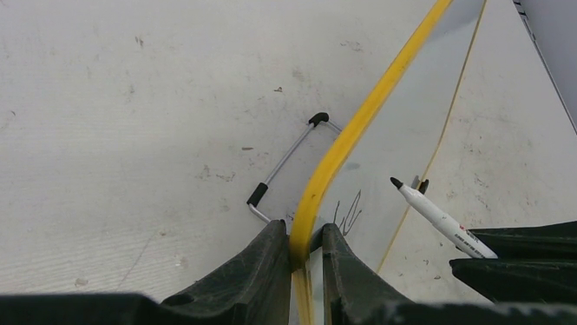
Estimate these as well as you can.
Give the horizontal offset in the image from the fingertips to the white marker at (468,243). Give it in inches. right by 3.4
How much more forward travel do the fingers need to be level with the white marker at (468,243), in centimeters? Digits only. 2.4
